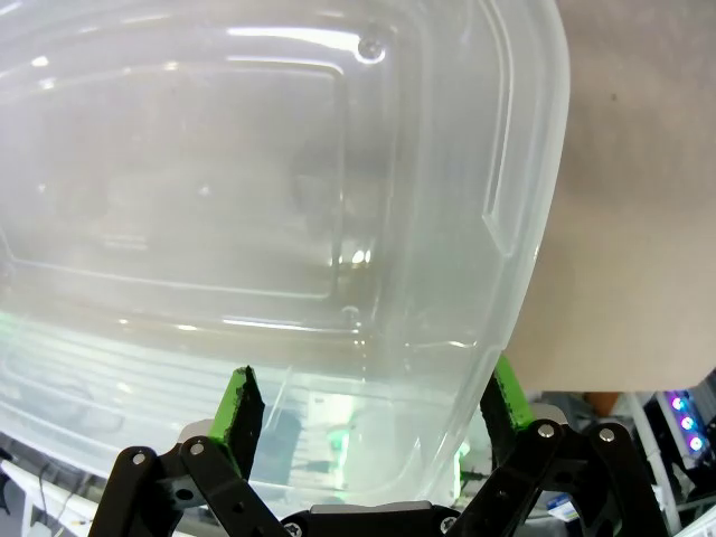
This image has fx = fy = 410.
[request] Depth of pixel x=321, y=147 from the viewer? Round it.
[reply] approximately 16 cm
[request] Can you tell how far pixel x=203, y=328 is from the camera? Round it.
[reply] approximately 21 cm
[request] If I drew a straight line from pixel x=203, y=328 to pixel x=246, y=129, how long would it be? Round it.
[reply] approximately 11 cm
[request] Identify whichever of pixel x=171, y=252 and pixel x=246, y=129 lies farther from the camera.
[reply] pixel x=171, y=252
